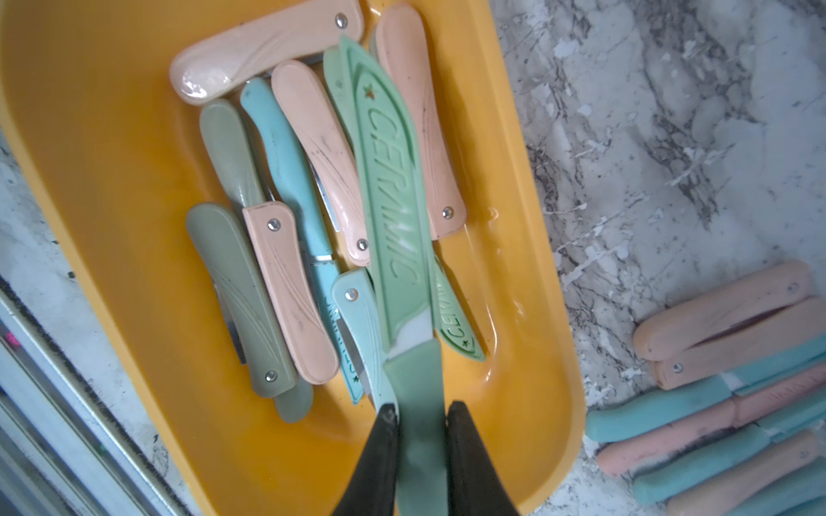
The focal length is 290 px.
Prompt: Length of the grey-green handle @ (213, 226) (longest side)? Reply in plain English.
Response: My estimate is 95 mm.

